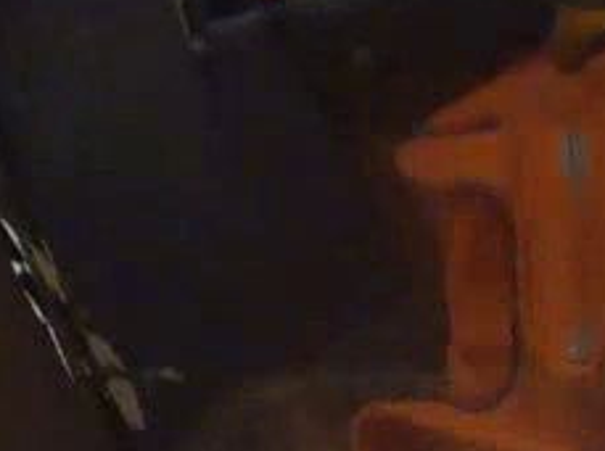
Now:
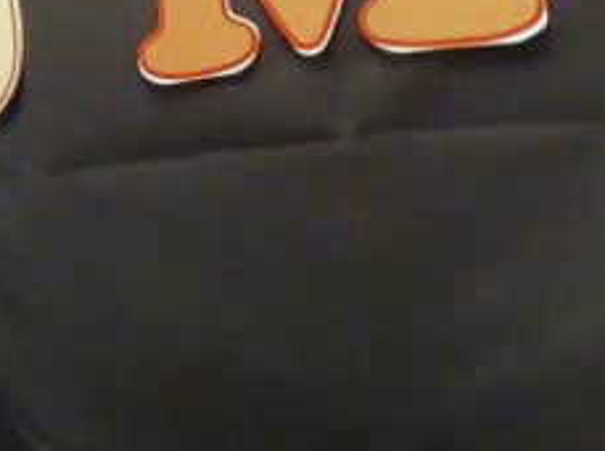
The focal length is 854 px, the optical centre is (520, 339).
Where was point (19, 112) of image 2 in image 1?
out of view
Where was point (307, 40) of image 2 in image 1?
out of view
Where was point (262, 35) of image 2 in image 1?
out of view
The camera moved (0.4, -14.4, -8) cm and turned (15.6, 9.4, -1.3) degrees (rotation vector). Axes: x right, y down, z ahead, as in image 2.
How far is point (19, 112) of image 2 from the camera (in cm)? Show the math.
Same point in image 1: out of view, so can't triangulate
Estimated depth ≈ 74.0 cm
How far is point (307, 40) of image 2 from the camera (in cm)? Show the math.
Same point in image 1: out of view, so can't triangulate
Estimated depth ≈ 68.9 cm
